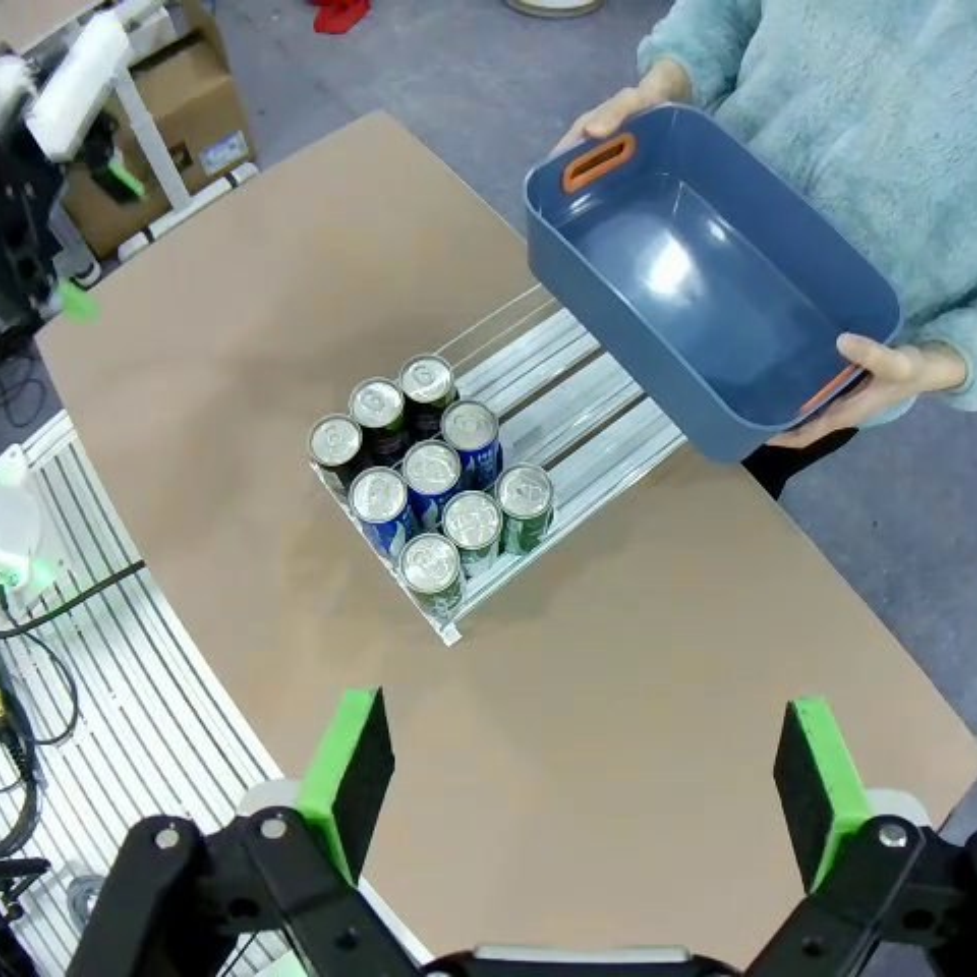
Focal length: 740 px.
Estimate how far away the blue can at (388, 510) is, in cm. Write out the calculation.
Real size ≈ 4.6 cm
Edges: (361, 524), (409, 500)
Size in pixels = √((409 − 361)² + (524 − 500)²) = 54 px
Depth = focal length × real size ÷ size in pixels = 740 × 4.6 ÷ 54 = 63.0 cm
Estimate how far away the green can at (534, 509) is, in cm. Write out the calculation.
Real size ≈ 4.4 cm
Edges: (501, 509), (552, 509)
Size in pixels = 552 − 501 = 51 px
Depth = focal length × real size ÷ size in pixels = 740 × 4.4 ÷ 51 = 63.8 cm
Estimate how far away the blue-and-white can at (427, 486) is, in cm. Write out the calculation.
Real size ≈ 4.4 cm
Edges: (408, 486), (458, 486)
Size in pixels = 458 − 408 = 50 px
Depth = focal length × real size ÷ size in pixels = 740 × 4.4 ÷ 50 = 65.1 cm
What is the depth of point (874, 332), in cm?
56.8
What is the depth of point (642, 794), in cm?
69.6
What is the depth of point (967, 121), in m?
0.45
